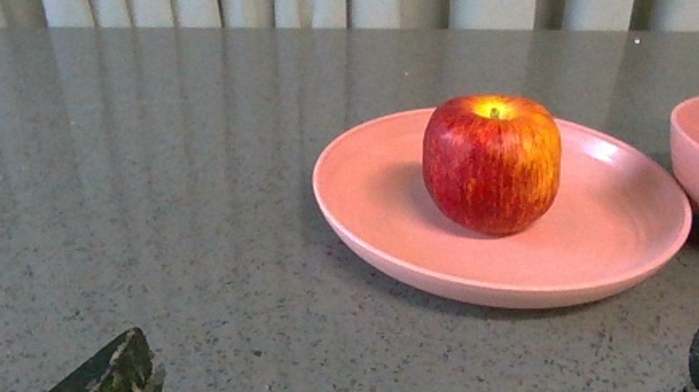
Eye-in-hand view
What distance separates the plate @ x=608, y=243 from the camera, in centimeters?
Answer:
32.3 centimeters
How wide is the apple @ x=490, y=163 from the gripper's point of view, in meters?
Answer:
0.065 meters
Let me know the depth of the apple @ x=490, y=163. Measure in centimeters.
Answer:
29.5 centimeters
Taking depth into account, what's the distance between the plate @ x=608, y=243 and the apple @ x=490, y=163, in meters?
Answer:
0.081 meters
